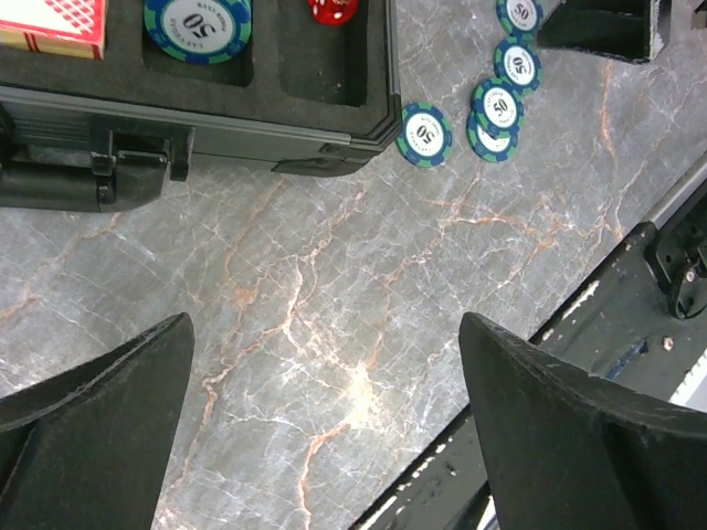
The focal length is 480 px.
Can you see whether the spot at pixel column 623, row 292 or the spot at pixel column 426, row 131 is farther from the camera?
A. the spot at pixel column 426, row 131
B. the spot at pixel column 623, row 292
Answer: B
quick check: the spot at pixel column 533, row 192 or the spot at pixel column 664, row 416 closer to cam?
A. the spot at pixel column 533, row 192
B. the spot at pixel column 664, row 416
Answer: B
How far from the camera would you say the spot at pixel column 16, row 91 is?
A. 51.8 cm
B. 22.7 cm
C. 34.3 cm
D. 15.0 cm
Answer: D
what's the real distance the spot at pixel column 664, row 416 to the spot at pixel column 631, row 308
A. 32.4 cm
B. 17.5 cm
Answer: A
How far is the spot at pixel column 151, row 495 from me, looking through this camera?
A. 2.8 cm
B. 11.1 cm
C. 5.5 cm
Answer: B
Distance of the spot at pixel column 631, row 308 from the lens?
A. 90.7 cm
B. 57.0 cm
C. 22.5 cm
D. 35.8 cm
Answer: D
